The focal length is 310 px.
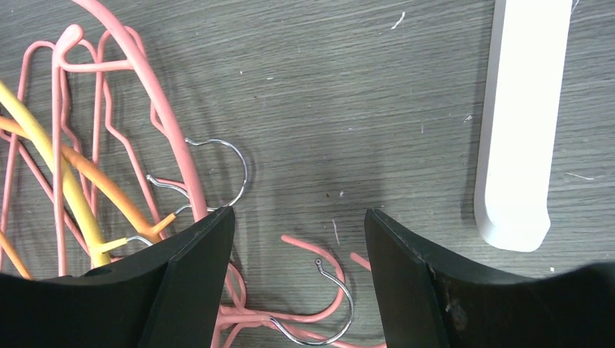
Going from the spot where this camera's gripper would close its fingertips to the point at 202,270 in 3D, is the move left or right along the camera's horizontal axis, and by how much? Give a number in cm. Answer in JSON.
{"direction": "left", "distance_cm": 3.1}

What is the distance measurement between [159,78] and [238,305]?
17.4cm

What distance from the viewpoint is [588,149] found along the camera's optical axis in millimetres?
168

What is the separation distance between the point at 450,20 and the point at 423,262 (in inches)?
6.42

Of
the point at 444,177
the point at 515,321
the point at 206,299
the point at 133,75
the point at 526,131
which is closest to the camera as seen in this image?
the point at 515,321

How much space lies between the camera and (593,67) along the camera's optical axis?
0.167 metres

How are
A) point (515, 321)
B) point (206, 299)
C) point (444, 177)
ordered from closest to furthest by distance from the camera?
1. point (515, 321)
2. point (206, 299)
3. point (444, 177)

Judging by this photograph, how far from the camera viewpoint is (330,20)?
0.201 metres

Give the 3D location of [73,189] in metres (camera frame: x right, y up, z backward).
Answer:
(-0.148, -0.007, -0.200)

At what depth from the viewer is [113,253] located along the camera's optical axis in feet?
0.800

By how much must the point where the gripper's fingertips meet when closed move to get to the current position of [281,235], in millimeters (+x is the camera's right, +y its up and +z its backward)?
(-12, -21, -62)

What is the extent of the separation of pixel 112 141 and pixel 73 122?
0.137 ft

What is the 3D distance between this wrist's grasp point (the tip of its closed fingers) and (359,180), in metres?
0.064

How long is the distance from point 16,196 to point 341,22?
1.003 feet

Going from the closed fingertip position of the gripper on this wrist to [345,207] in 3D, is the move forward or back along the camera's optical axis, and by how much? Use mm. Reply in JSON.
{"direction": "forward", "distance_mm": 51}

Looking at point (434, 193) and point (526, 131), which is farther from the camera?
point (434, 193)

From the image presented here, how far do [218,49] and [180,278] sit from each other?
181mm

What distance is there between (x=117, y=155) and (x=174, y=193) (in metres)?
0.058

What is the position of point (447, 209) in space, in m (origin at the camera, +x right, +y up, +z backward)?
(0.085, -0.019, -0.186)

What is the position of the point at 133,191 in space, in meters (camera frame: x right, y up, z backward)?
(-0.131, -0.011, -0.240)

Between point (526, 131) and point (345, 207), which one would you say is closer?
point (526, 131)

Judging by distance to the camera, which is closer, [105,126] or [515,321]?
[515,321]

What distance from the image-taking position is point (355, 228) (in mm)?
199

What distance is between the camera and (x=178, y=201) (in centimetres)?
23.0

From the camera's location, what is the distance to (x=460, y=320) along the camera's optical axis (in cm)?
6.1

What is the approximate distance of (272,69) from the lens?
0.692ft

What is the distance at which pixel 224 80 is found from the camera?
0.720 feet
